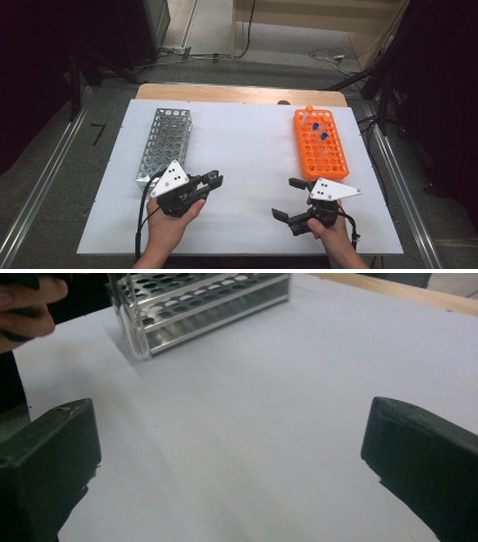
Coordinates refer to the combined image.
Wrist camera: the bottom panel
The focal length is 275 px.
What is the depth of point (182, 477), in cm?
22.0
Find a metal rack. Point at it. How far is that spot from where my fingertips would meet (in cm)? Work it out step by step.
Where the fingertips would meet: pixel (232, 425), depth ≈ 11.2 cm
Metal rack: pixel (208, 297), depth ≈ 35.7 cm
Ahead = object depth - fingertip depth = 35.7 - 11.2 = 24.5 cm
Right of the fingertips ≈ -1.2 cm
Down from the fingertips ≈ -15.3 cm
Straight-line distance = √(ahead² + right² + down²) = √(24.5² + (-1.2)² + (-15.3)²) = 28.9 cm
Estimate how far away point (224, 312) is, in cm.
37.7
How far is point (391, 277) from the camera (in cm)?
142.1
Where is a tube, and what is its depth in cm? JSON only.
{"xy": [128, 315], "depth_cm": 32.2}
